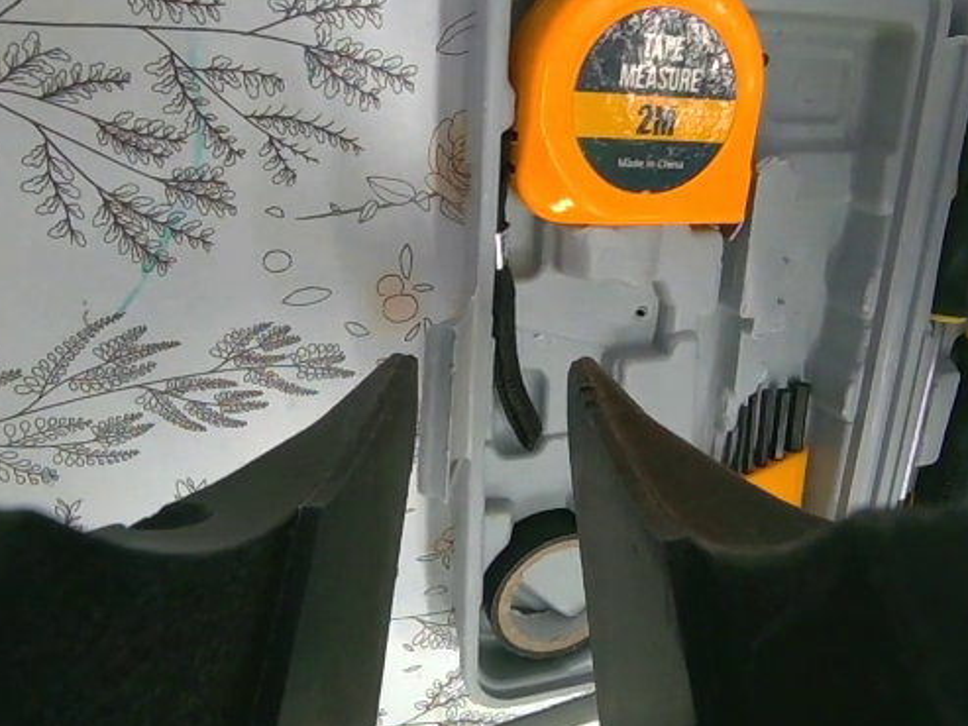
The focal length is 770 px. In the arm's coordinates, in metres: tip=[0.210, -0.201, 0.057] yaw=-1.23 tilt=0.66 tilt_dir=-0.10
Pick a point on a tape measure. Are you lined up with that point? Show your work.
Tape measure: at (635, 57)
Going straight down, the gripper lands at: (430, 296)
Gap right in the picture ≈ 0.041 m
Gap up in the picture ≈ 0.059 m
Picture right, in the arm's axes = (cos(yaw), sin(yaw)) = (cos(-1.23), sin(-1.23)) = (0.334, -0.942)
Picture up, in the arm's axes = (-sin(yaw), cos(yaw)) = (0.942, 0.334)
Move = gap right × picture right + gap up × picture up = 0.041 × (0.334, -0.942) + 0.059 × (0.942, 0.334) = (0.069, -0.019) m
Target = tip + move = (0.210, -0.201) + (0.069, -0.019) = (0.279, -0.220) m
Distance to move = √(0.069² + (-0.019)²) = 0.072 m
Lined up (within 0.02 m)? 0.072 ≥ 0.02, so no
